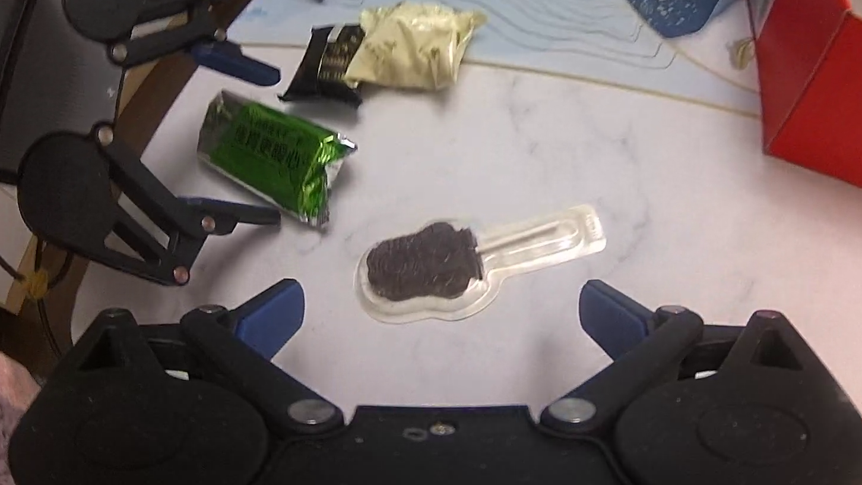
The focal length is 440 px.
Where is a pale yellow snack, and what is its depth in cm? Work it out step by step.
Location: (415, 45)
Edge pixels: (411, 87), (420, 3)
Span in pixels = √((420 − 411)² + (87 − 3)²) = 84 px
Real span ≈ 4.9 cm
Distance = focal length × real span ÷ span in pixels = 440 × 4.9 ÷ 84 = 25.7 cm
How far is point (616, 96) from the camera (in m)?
0.241
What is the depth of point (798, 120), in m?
0.174
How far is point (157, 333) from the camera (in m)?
0.074
